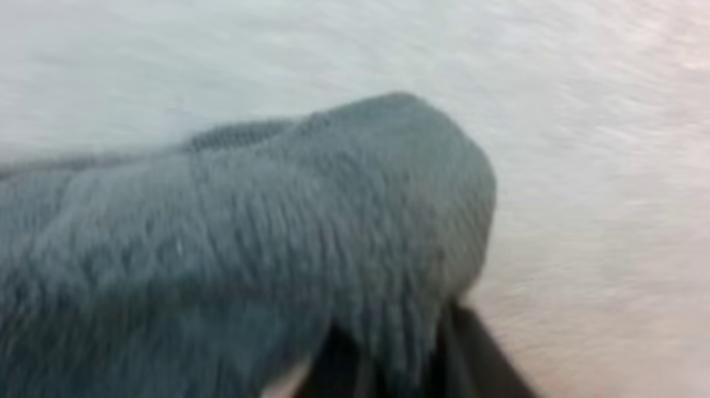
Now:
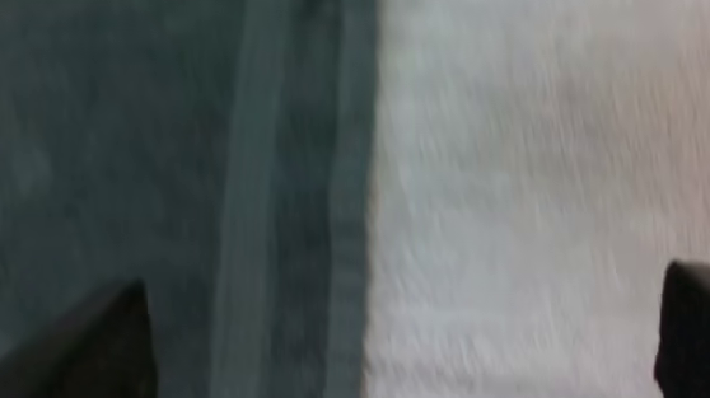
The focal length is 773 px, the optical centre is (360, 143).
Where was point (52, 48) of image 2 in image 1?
out of view
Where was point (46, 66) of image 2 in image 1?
out of view
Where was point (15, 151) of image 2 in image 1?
out of view
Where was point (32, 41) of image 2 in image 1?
out of view
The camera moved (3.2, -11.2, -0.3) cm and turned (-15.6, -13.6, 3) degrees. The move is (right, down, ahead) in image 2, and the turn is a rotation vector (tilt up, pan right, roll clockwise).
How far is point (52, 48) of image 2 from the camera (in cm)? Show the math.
Same point in image 1: out of view, so can't triangulate
Estimated depth ≈ 39.7 cm
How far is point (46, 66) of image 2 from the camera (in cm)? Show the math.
Same point in image 1: out of view, so can't triangulate
Estimated depth ≈ 39.7 cm
